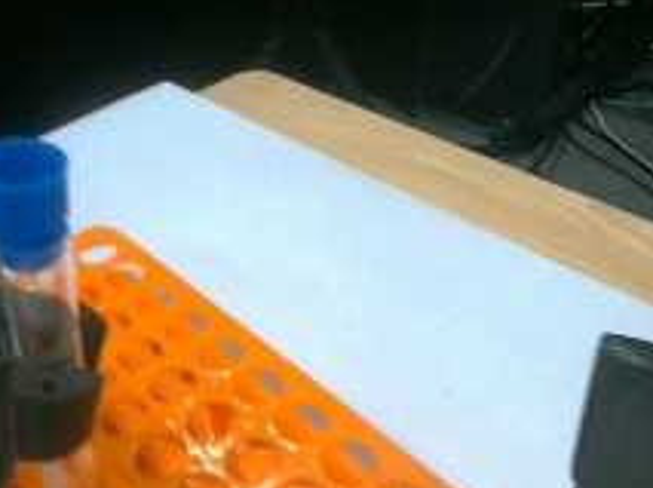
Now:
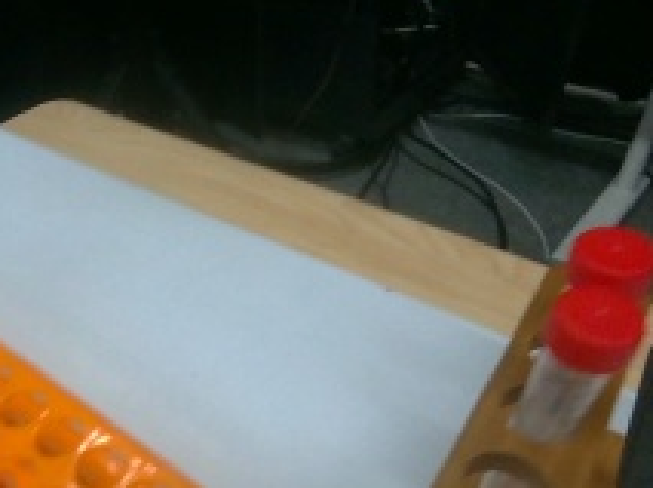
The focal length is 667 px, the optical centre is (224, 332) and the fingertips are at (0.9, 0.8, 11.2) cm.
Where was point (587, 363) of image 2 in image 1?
out of view
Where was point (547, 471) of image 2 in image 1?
out of view
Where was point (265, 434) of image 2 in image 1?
[541, 474]
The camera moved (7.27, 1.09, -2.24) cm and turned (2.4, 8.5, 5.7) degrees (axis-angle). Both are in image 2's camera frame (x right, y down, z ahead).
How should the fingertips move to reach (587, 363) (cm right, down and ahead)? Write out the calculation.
In image 1: out of view, so can't triangulate
Depth ≈ 15.5 cm
Right of the camera = (x − centre x) × depth ÷ focal length = (587 − 224) × 15.5 ÷ 667 = 8.4 cm
Down from the camera = (y − centre y) × depth ÷ focal length = (363 − 332) × 15.5 ÷ 667 = 0.7 cm
From the fingertips = (right, down, depth) − fingertips = (8.4, 0.7, 15.5) − (0.9, 0.8, 11.2) = (7.5, -0.1, 4.3) cm
Is that point where the fingertips would close? no
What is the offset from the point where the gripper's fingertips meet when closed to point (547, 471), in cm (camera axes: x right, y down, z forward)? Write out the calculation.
In image 1: out of view, so can't triangulate
Depth ≈ 17.7 cm
Right of the camera = (x − centre x) × depth ÷ focal length = (547 − 224) × 17.7 ÷ 667 = 8.6 cm
Down from the camera = (y − centre y) × depth ÷ focal length = (471 − 332) × 17.7 ÷ 667 = 3.7 cm
From the fingertips = (right, down, depth) − fingertips = (8.6, 3.7, 17.7) − (0.9, 0.8, 11.2) = (7.7, 2.9, 6.5) cm
Is that point where the fingertips would close? no
